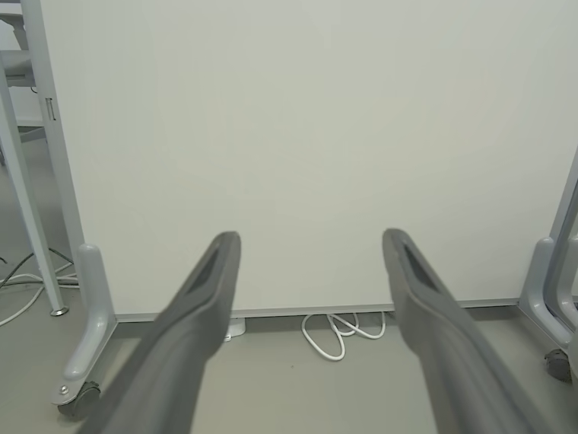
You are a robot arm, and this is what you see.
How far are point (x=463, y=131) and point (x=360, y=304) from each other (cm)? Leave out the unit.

42.2

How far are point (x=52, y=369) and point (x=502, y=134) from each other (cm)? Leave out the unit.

100.3

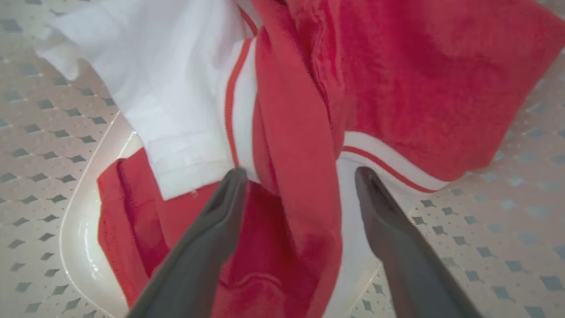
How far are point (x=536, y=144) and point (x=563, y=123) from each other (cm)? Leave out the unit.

1.2

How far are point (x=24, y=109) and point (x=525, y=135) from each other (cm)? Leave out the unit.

22.5

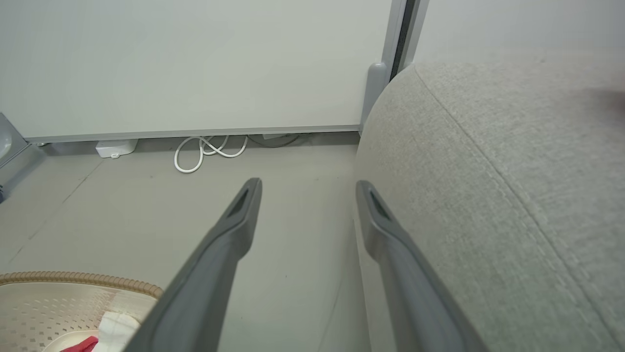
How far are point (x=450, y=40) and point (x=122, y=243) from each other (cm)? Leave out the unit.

80.3

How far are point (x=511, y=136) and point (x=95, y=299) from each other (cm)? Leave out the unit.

45.2

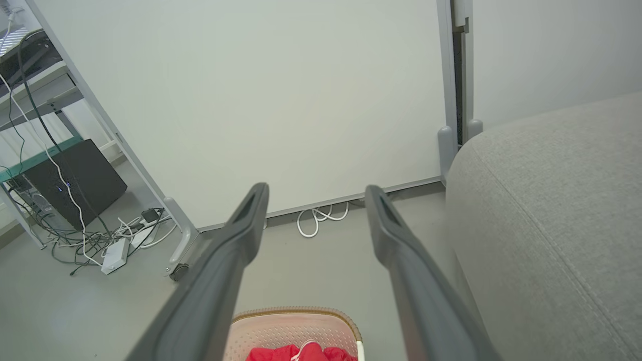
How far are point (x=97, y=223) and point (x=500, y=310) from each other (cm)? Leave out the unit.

205.2

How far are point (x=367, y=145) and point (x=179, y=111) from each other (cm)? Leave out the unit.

56.3

